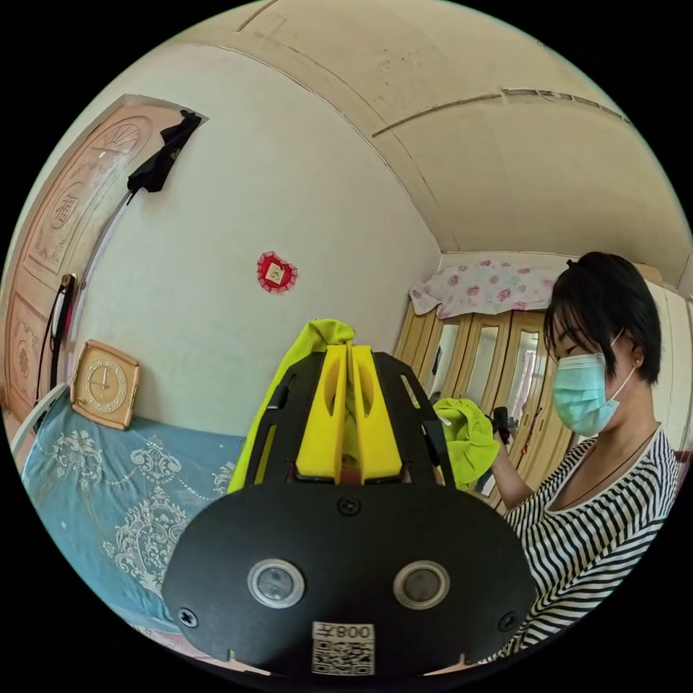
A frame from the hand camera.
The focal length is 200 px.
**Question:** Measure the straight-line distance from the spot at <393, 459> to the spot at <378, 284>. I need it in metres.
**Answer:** 2.20

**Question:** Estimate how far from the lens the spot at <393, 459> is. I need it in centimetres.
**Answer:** 6

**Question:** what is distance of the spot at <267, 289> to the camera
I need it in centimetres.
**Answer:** 133

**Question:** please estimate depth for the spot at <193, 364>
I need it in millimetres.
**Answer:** 1071

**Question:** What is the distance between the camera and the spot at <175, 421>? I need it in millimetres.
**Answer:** 1005

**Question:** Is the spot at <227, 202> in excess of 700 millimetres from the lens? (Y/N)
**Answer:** Y

